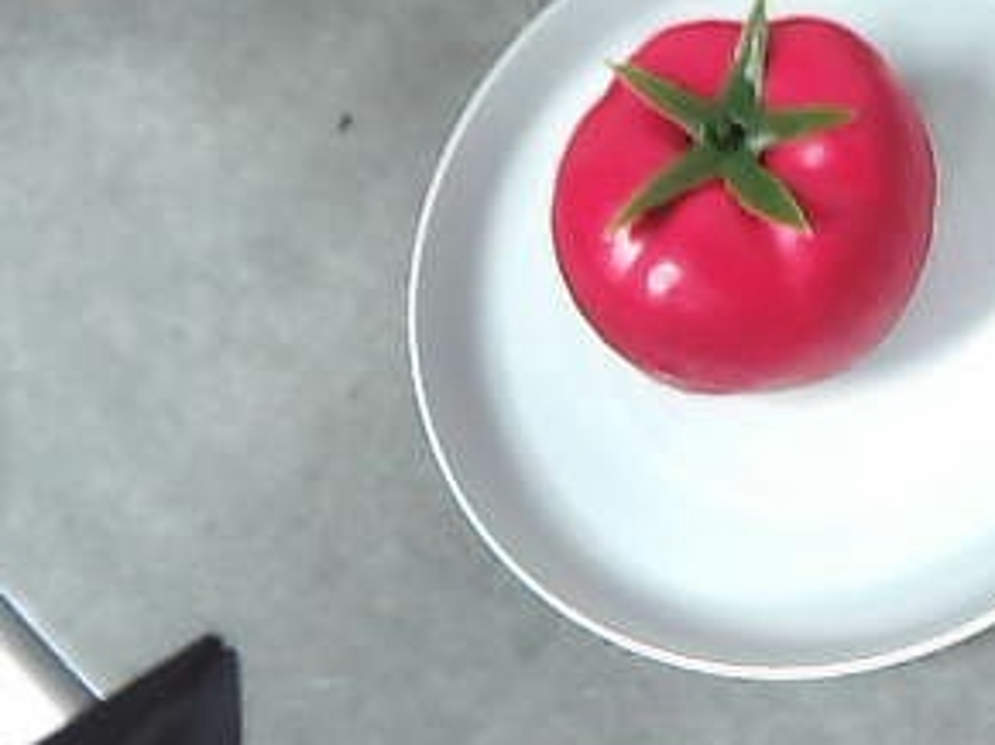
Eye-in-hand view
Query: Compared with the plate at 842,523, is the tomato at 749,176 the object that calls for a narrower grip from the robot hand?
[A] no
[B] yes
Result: B
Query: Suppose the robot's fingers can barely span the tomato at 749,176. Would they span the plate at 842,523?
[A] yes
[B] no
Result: B
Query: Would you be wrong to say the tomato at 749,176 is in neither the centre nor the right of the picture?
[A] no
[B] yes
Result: B
